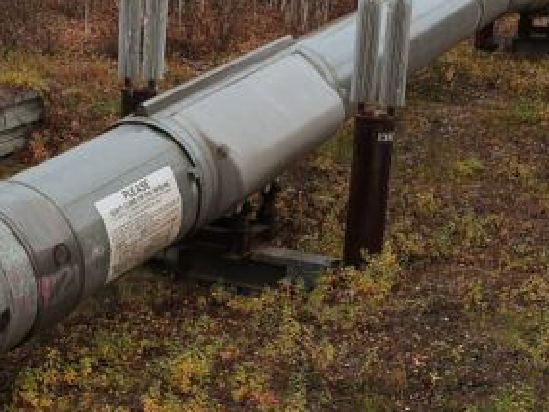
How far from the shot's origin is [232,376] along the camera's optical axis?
6.99 metres

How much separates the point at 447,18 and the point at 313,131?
4428 mm

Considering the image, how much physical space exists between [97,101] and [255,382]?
858cm

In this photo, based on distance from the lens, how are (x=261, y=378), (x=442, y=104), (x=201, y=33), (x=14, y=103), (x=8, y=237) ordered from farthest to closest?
(x=201, y=33)
(x=442, y=104)
(x=14, y=103)
(x=261, y=378)
(x=8, y=237)

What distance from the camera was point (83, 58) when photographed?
19.0 meters

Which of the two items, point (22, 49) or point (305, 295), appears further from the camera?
point (22, 49)

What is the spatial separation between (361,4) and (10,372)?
5170mm

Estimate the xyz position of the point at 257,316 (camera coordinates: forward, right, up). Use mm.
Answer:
(8228, -214, -1107)

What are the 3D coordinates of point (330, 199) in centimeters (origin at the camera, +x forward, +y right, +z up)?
(1130, 71, 11)

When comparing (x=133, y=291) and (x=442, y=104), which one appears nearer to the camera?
(x=133, y=291)

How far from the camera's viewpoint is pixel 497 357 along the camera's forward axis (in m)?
7.30

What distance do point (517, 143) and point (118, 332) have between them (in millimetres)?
7958

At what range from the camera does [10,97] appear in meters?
12.1

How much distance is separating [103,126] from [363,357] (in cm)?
766

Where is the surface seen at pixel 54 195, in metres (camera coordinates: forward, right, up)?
(6.30, -1.81, 0.08)

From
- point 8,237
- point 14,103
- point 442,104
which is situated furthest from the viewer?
point 442,104

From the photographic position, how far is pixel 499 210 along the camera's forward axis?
35.8 feet

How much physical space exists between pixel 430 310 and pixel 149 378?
9.52ft

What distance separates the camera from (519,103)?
14.9 meters

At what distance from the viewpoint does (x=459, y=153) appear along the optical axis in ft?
42.5

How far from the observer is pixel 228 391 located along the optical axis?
268 inches

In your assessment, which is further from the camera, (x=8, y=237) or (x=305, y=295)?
(x=305, y=295)

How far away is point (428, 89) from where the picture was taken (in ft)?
51.6
